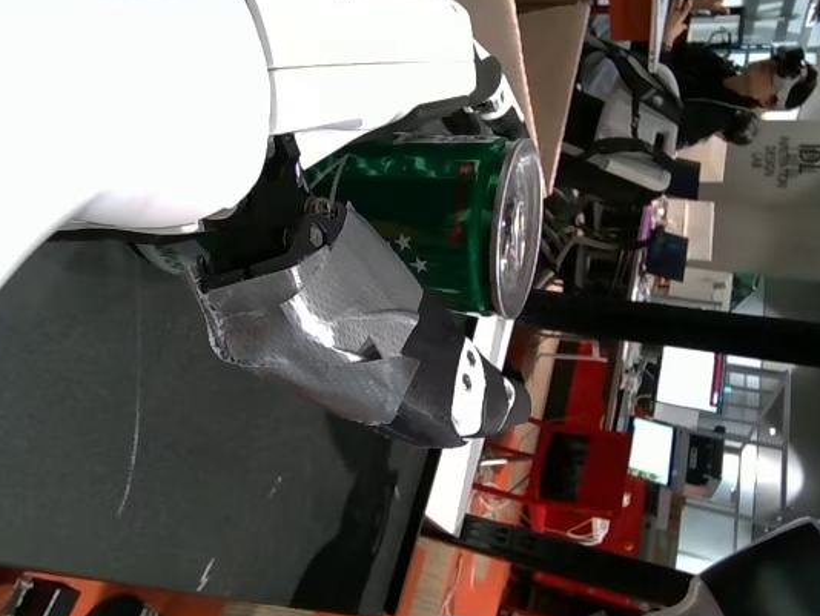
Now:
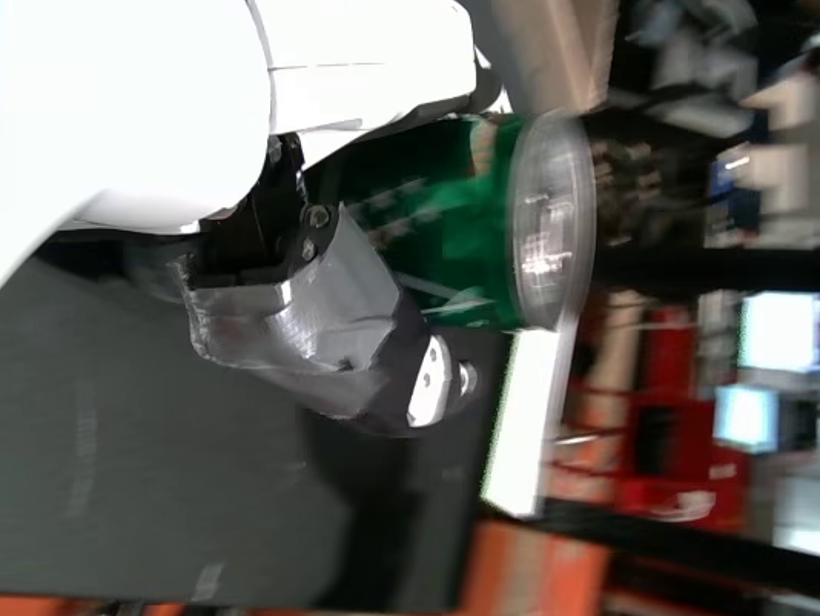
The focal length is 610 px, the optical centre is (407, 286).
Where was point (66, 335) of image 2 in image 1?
[129, 363]
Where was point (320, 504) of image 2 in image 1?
[295, 513]
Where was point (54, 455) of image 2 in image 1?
[110, 463]
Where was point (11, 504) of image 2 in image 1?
[76, 502]
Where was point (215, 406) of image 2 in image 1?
[227, 425]
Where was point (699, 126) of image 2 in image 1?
[633, 177]
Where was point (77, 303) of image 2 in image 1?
[139, 336]
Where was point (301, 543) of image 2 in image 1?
[278, 547]
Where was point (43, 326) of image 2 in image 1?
[114, 355]
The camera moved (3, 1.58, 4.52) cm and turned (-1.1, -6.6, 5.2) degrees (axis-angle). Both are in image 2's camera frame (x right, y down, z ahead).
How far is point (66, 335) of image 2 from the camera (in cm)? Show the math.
Match in image 1: (129, 363)
Lens distortion: small
Corrected for the turn = (129, 363) rotated by (1.1, 6.6, -5.2) degrees = (218, 369)
Shift in x = 218 − 66 = 152 px
Pixels from centre = 218 − 407 = -189 px
Depth = (focal length × move right − pixels from centre × move ahead) ÷ shift = (610 × 3 − (-189) × 4.52) ÷ 152 = (1830 − (-854.28)) ÷ 152 = 2684.28 ÷ 152 = 17.7 cm
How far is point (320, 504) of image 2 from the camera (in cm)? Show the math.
Match in image 1: (295, 513)
Lens distortion: small
Corrected for the turn = (295, 513) rotated by (1.1, 6.6, -5.2) degrees = (387, 503)
Shift in x = 387 − 320 = 67 px
Pixels from centre = 387 − 407 = -20 px
Depth = (focal length × move right − pixels from centre × move ahead) ÷ shift = (610 × 3 − (-20) × 4.52) ÷ 67 = (1830 − (-90.4)) ÷ 67 = 1920.4 ÷ 67 = 28.7 cm
